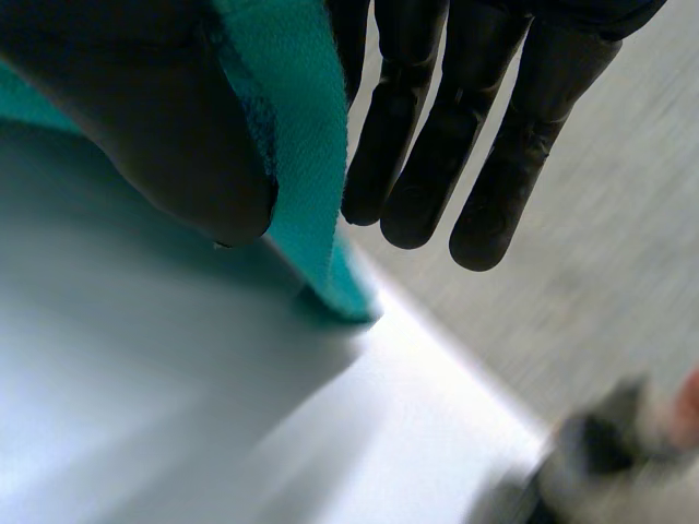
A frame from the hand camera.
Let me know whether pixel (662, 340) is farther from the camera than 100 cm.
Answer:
no
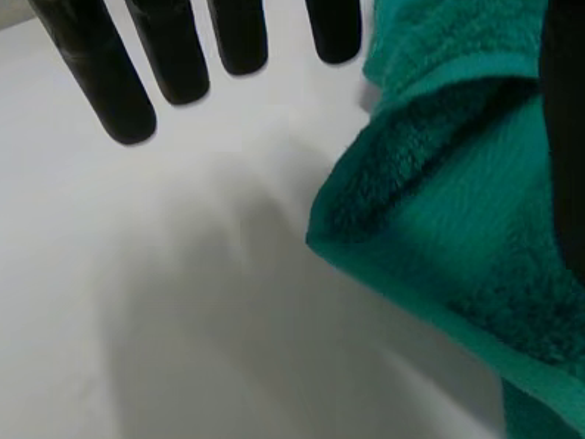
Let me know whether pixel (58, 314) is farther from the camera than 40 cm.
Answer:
no
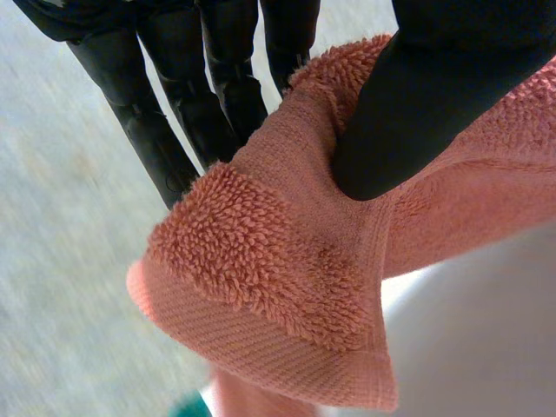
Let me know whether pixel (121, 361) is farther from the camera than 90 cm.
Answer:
no
